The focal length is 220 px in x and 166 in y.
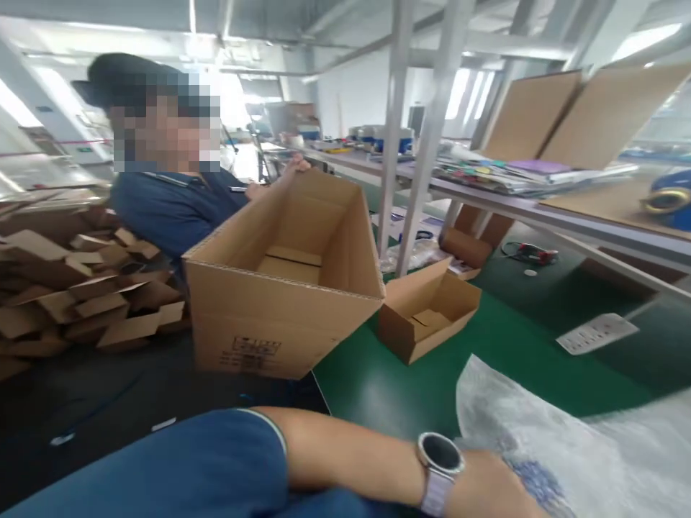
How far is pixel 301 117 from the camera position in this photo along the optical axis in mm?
1550

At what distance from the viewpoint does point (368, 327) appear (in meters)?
0.646

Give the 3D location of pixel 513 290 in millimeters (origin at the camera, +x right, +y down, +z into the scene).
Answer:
(617, 154, 813)

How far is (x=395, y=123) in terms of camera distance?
21.47 inches

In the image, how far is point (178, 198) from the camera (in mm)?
575

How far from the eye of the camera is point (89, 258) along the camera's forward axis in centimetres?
186.6

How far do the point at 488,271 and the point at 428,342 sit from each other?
1.944 feet

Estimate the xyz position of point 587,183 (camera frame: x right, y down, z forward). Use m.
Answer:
(0.419, -0.173, 0.386)

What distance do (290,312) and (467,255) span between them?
754 mm

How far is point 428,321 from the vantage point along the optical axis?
662 millimetres

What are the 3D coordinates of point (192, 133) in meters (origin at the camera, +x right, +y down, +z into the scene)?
(-0.698, -0.766, 1.053)

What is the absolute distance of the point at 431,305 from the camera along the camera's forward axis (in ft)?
2.275

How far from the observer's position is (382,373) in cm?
64.5

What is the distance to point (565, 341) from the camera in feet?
1.824
